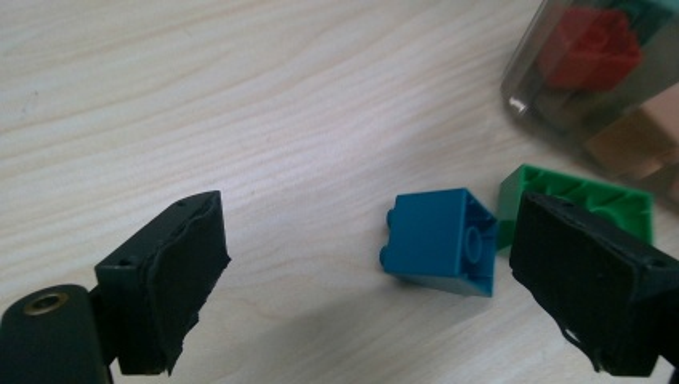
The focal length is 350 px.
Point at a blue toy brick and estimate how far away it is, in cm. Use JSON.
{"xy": [437, 253], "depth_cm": 11.8}
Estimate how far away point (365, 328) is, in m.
0.134
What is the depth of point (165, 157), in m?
0.161
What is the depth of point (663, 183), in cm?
14.4
